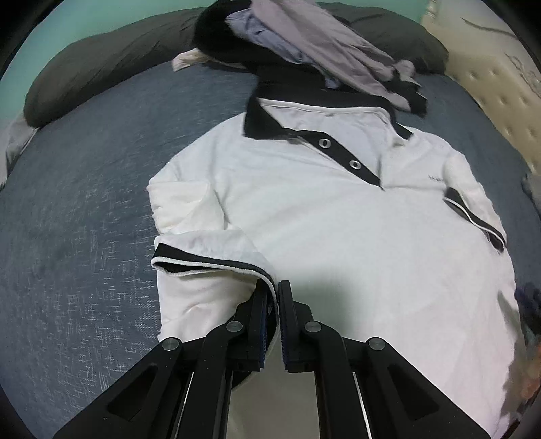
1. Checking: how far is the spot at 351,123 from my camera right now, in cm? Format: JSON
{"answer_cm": 27.4}
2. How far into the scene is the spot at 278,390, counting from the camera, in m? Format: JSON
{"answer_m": 0.118}
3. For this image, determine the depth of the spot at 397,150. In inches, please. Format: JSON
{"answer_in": 9.5}
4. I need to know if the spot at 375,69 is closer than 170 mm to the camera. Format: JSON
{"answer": false}
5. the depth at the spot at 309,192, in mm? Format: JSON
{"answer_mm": 193}
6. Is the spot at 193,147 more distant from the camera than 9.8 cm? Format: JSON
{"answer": true}
